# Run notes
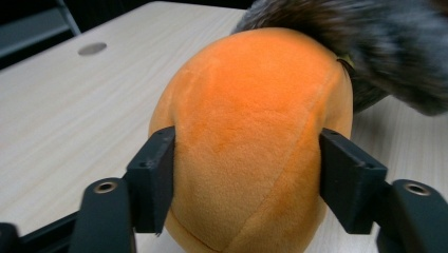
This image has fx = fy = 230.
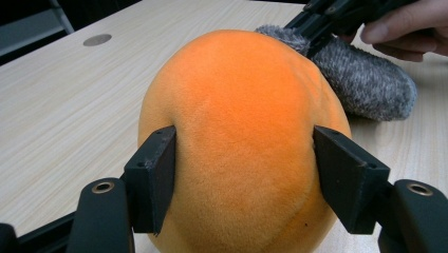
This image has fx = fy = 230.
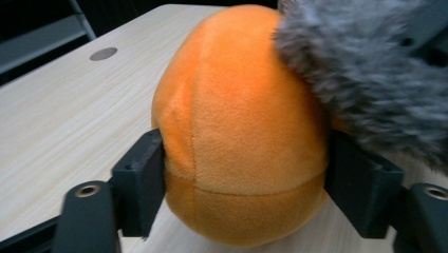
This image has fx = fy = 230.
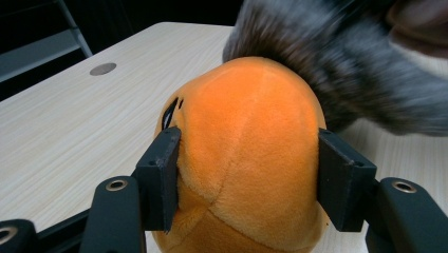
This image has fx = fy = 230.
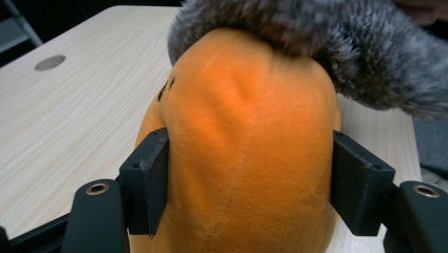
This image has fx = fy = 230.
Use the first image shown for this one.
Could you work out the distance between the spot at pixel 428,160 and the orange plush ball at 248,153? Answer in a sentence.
The distance is about 202 millimeters.

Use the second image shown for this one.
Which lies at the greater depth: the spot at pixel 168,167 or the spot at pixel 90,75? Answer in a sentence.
It's the spot at pixel 90,75.

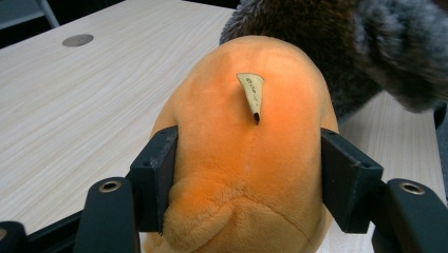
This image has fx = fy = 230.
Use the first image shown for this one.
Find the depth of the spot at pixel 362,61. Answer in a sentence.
Its depth is about 128 millimeters.

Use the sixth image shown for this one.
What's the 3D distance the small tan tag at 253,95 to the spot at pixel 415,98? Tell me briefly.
Best guess: 121 millimeters.

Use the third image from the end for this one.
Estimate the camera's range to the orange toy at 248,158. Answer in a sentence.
It's roughly 82 millimeters from the lens.

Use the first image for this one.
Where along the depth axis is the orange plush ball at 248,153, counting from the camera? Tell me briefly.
About 75 millimeters from the camera.

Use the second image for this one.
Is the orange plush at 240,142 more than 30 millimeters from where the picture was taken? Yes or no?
Yes

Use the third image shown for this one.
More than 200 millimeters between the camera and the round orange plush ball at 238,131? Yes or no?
No

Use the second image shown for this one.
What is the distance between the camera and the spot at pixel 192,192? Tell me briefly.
Estimated at 80 millimeters.

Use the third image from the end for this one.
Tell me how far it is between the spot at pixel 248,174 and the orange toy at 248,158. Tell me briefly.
approx 6 millimeters

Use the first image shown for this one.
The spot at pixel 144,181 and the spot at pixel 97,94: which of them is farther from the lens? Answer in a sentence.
The spot at pixel 97,94 is the more distant one.

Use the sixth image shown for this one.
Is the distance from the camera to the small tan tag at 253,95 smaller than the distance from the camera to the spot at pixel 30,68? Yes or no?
Yes

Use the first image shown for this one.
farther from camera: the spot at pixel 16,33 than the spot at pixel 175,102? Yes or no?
Yes

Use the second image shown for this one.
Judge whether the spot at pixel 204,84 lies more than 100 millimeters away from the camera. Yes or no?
No

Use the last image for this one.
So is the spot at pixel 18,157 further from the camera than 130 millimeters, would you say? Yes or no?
Yes

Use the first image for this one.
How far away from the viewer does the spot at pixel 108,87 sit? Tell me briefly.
Close to 312 millimeters.

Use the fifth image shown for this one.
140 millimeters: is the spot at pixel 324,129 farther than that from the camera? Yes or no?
No

